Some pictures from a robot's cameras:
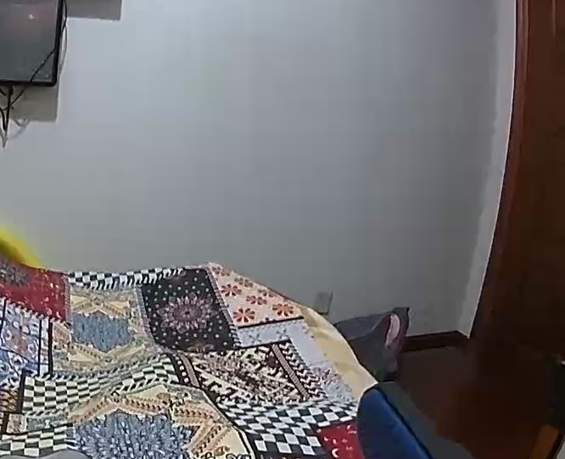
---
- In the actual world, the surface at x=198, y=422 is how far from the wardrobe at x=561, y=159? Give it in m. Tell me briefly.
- About 1.97 metres.
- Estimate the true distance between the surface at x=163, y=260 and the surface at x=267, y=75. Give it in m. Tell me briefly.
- Estimated: 0.71 metres.
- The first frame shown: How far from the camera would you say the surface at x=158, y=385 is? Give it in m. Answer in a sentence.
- Its depth is about 0.60 metres.
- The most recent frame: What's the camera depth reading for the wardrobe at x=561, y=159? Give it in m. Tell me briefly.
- 1.94 metres or so.
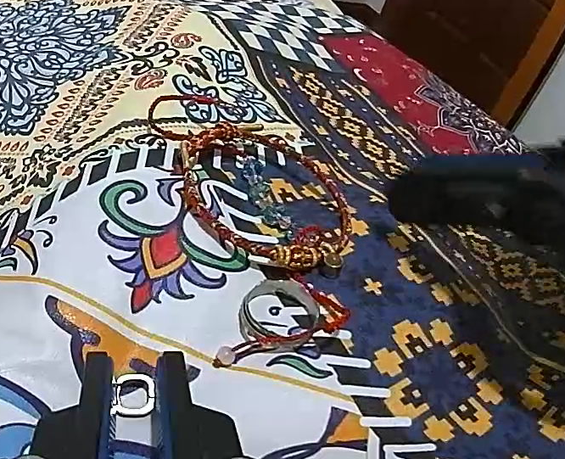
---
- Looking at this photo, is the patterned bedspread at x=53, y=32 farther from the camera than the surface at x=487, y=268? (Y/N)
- Y.
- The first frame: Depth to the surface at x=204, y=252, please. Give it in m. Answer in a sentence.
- It's 1.76 metres away.
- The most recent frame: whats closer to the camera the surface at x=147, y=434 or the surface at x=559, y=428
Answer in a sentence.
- The surface at x=147, y=434 is closer to the camera.
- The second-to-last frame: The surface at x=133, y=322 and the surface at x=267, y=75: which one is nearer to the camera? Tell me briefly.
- The surface at x=133, y=322, it seems.
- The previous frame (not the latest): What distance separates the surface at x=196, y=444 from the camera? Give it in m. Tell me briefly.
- 0.47 metres from the camera.
